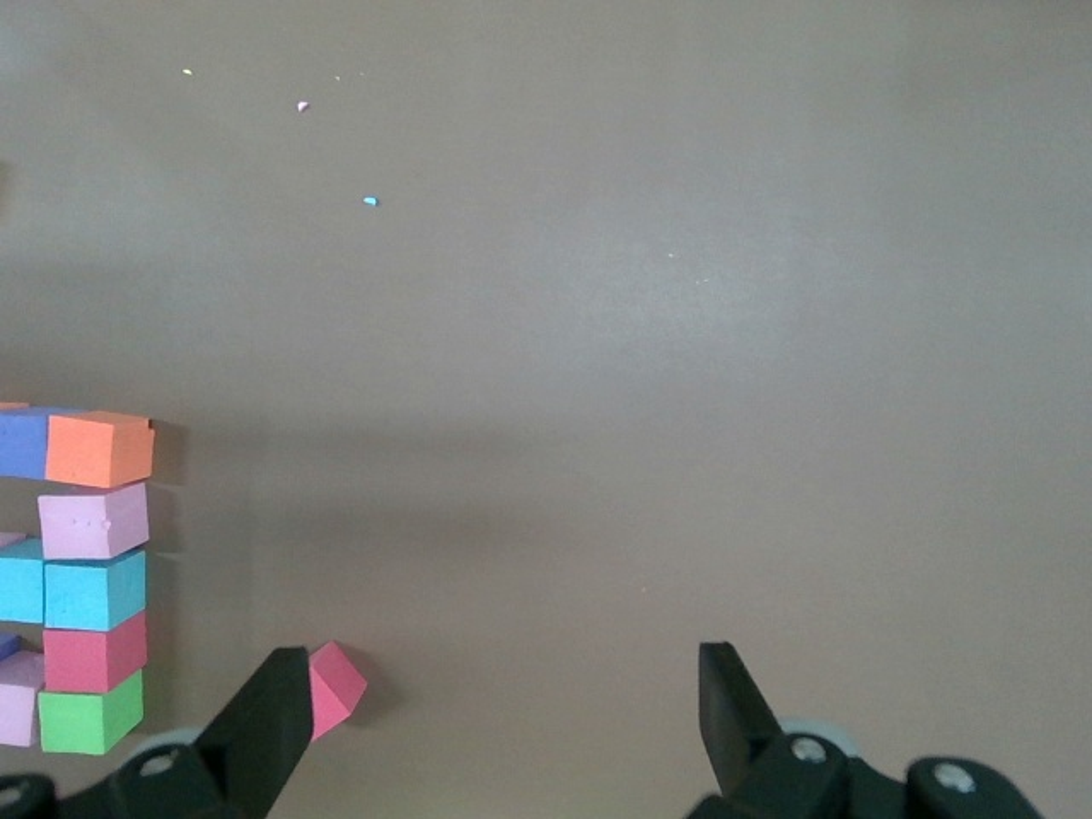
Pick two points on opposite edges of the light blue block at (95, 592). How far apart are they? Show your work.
Real size ≈ 6.5 cm
Edge pixels: (95, 562), (95, 630)
Apparent size = 630 − 562 = 68 px
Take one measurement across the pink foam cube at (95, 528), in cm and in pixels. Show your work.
Real size ≈ 6.3 cm
Edge pixels: (91, 490), (99, 558)
Apparent size = √((99 − 91)² + (558 − 490)²) = 68 px
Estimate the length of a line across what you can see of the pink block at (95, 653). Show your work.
Real size ≈ 5.9 cm
Edge pixels: (91, 631), (103, 692)
Apparent size = √((103 − 91)² + (692 − 631)²) = 62 px
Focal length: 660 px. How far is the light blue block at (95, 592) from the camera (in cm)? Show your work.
Depth = focal length × real size / apparent size = 660 × 6.5 / 68 = 63.1 cm
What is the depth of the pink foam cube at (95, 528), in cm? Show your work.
Depth = focal length × real size / apparent size = 660 × 6.3 / 68 = 61.1 cm
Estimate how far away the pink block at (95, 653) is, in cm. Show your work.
Depth = focal length × real size / apparent size = 660 × 5.9 / 62 = 62.8 cm
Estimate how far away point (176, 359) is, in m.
0.64
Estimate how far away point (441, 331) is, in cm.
63.2
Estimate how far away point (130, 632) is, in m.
0.65
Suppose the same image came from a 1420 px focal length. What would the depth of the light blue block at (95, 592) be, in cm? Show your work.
Depth = focal length × real size / apparent size = 1420 × 6.5 / 68 = 135.7 cm
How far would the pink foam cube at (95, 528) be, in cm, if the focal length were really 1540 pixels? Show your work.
Depth = focal length × real size / apparent size = 1540 × 6.3 / 68 = 142.7 cm
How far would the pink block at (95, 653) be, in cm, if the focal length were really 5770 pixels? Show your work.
Depth = focal length × real size / apparent size = 5770 × 5.9 / 62 = 549.1 cm
